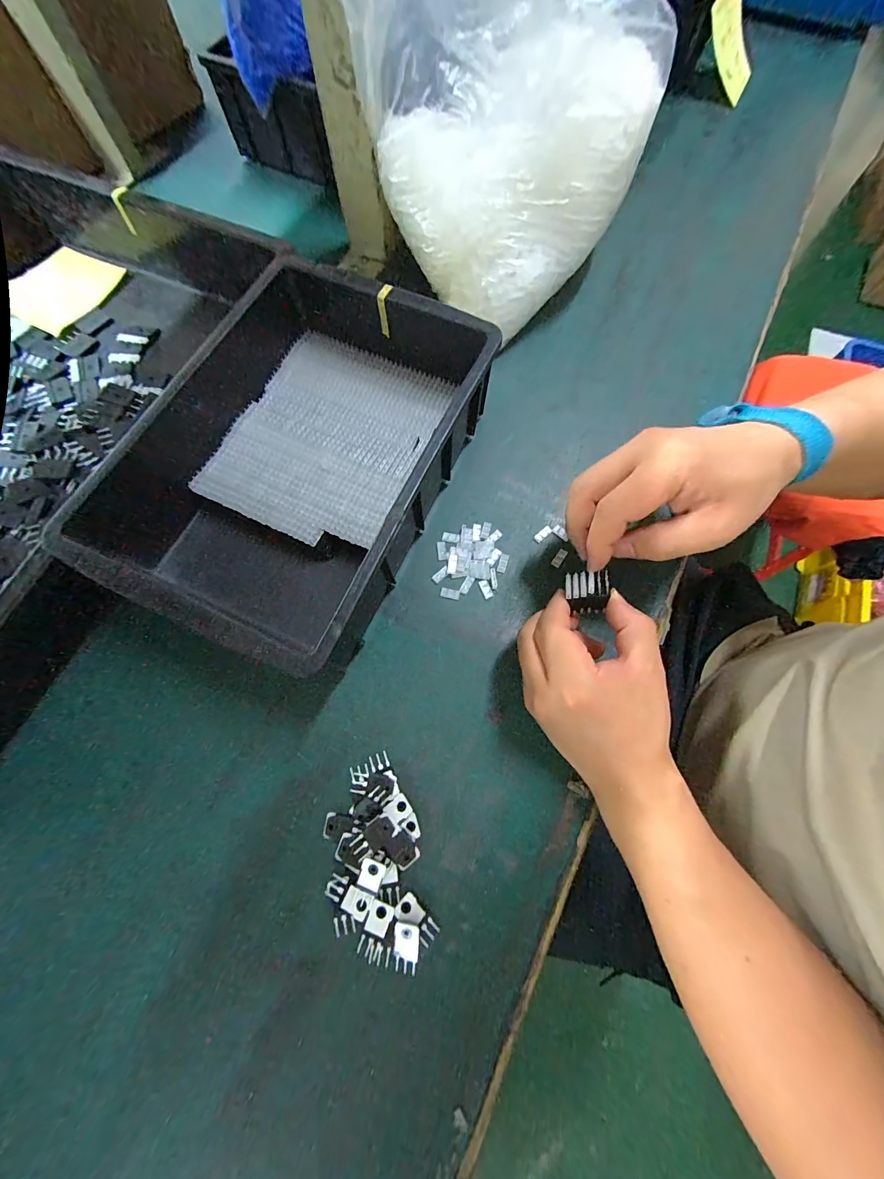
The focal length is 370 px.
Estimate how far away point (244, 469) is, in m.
0.270
